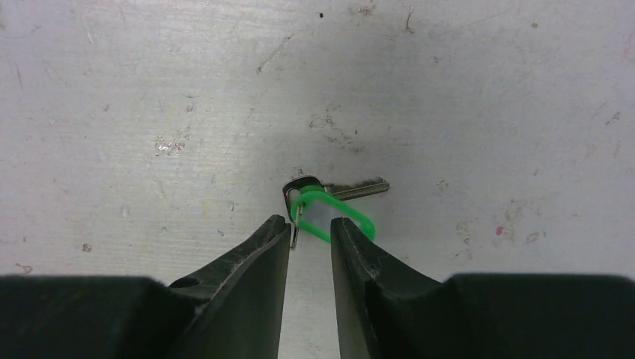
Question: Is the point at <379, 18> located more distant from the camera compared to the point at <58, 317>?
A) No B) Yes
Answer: B

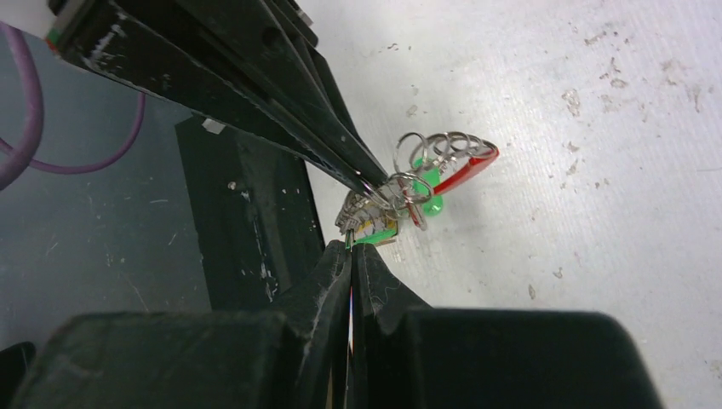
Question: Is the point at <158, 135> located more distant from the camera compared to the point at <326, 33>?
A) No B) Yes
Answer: B

